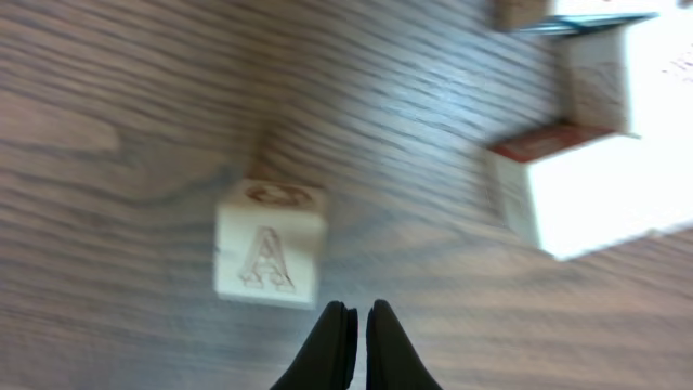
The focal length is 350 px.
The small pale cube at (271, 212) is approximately 3.0 cm in width.
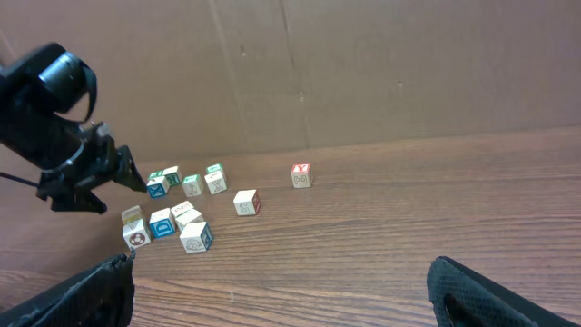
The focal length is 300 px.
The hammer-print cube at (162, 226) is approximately 3.6 cm in width.
